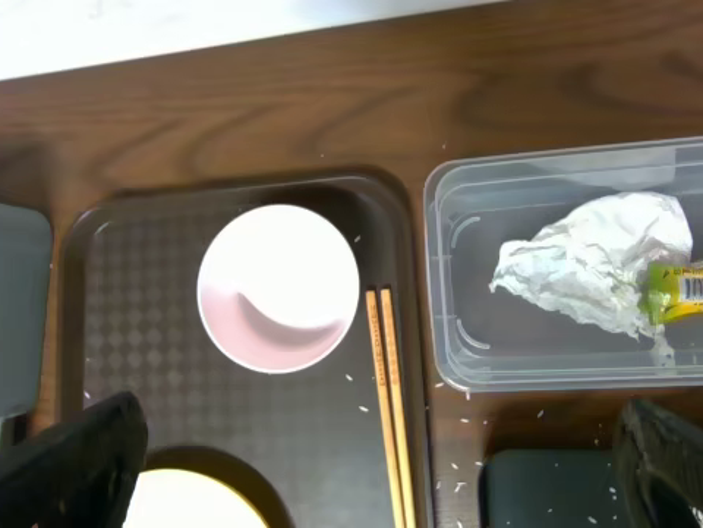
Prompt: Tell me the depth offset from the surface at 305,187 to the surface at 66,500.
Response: -32.1 cm

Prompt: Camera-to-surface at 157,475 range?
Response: 38.2 cm

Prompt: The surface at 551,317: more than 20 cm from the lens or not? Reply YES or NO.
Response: YES

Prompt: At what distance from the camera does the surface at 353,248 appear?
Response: 38.2 cm

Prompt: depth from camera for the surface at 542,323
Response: 34.6 cm

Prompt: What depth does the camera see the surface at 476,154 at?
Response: 37.6 cm

